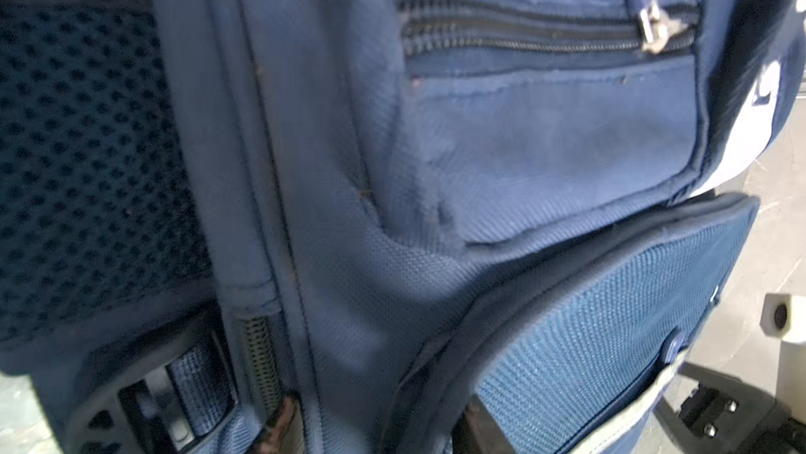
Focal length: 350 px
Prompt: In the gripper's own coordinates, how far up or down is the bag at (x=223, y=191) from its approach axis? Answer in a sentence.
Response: Relative to where the jaws point in the wrist view, the bag is 5.8 cm up.

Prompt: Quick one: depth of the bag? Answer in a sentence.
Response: Along the camera's viewing axis, the bag is 7.7 cm out.

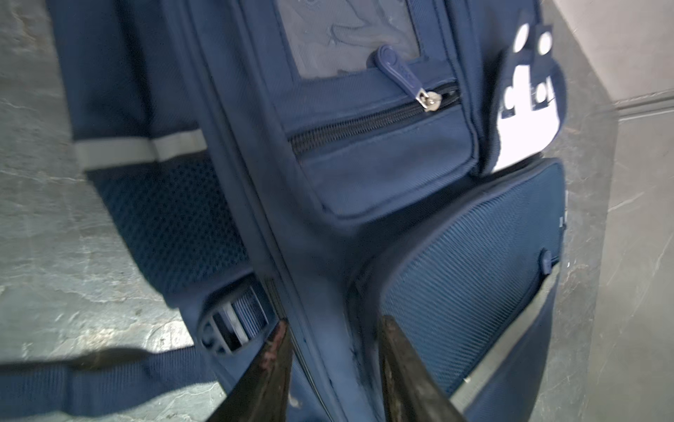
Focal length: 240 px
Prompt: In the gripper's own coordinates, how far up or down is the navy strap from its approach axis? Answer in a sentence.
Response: Relative to where the jaws point in the wrist view, the navy strap is 6.0 cm down.

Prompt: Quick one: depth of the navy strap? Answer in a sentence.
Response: Along the camera's viewing axis, the navy strap is 13.5 cm out.

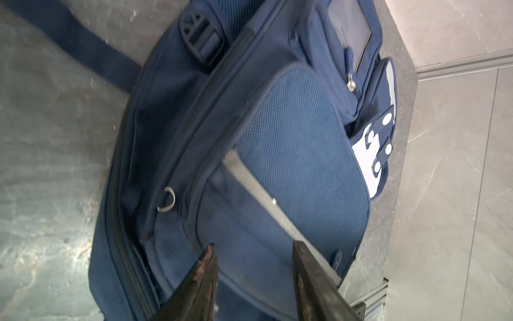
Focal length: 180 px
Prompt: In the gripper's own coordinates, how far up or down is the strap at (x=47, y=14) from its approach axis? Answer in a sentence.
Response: Relative to where the jaws point in the wrist view, the strap at (x=47, y=14) is 11.2 cm up.

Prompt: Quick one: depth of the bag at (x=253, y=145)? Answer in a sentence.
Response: Along the camera's viewing axis, the bag is 11.3 cm out.

